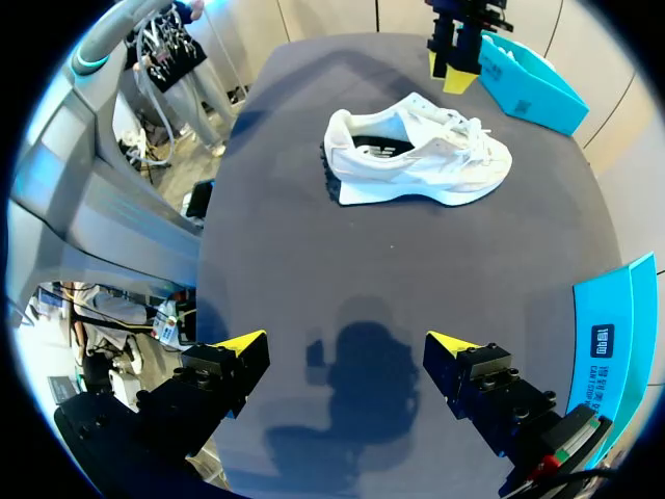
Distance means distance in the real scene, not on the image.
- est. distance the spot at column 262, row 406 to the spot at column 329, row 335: 0.152 meters
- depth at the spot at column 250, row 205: 0.321 meters
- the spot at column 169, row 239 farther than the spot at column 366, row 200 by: 0.192 meters
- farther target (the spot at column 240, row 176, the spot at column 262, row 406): The spot at column 240, row 176
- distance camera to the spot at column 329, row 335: 0.258 meters
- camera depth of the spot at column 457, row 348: 0.083 meters
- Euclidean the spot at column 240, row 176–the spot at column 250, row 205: 0.075 meters
